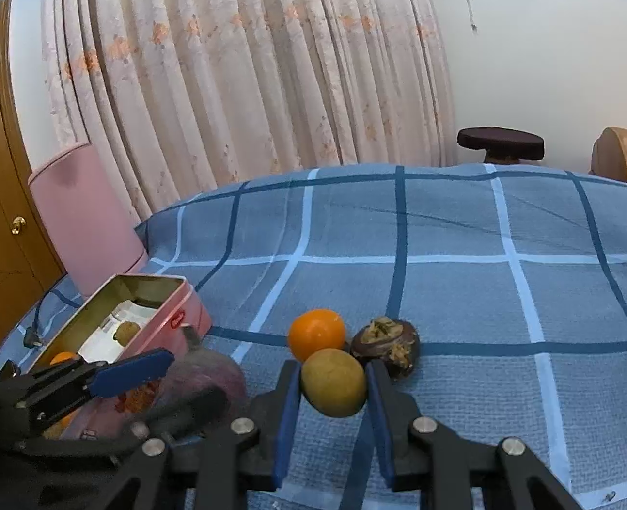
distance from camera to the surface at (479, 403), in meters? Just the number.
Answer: 0.126
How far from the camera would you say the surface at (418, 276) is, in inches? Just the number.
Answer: 9.3
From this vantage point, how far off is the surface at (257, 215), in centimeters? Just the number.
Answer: 36.1
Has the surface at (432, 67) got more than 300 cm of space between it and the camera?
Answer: no
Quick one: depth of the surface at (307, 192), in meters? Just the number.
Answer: 0.342
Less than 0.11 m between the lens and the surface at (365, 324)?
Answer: no
